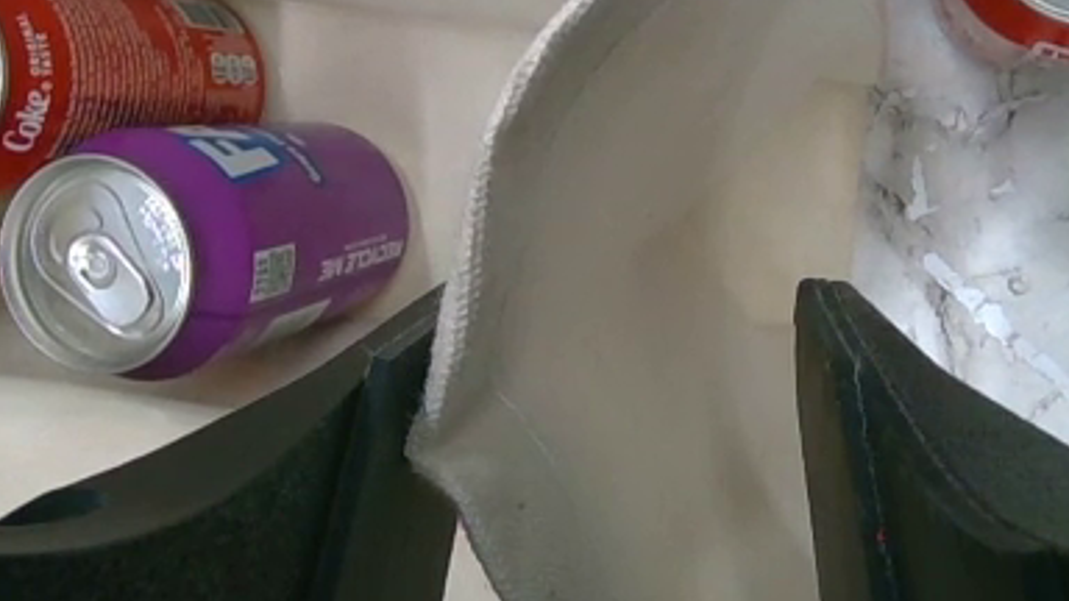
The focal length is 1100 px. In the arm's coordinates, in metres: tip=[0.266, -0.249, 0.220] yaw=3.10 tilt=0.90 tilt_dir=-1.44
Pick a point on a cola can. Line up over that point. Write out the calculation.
Cola can: pixel (29, 65)
Spot straight below the gripper: (784, 235)
Offset right in the image: about -0.178 m
Offset up in the image: about 0.046 m
Image right, in the arm's axes = (cos(yaw), sin(yaw)) = (cos(3.10), sin(3.10)) = (-0.999, 0.042)
Image up, in the arm's axes = (-sin(yaw), cos(yaw)) = (-0.042, -0.999)
Move = offset right * image right + offset up * image up = -0.178 * (-0.999, 0.042) + 0.046 * (-0.042, -0.999) = (0.176, -0.053) m
Target = tip + move = (0.266, -0.249) + (0.176, -0.053) = (0.442, -0.302) m
Distance to move = sqrt(0.176^2 + (-0.053)^2) = 0.184 m
Lined up to begin with (within 0.02 m)? 0.184 >= 0.02, so no
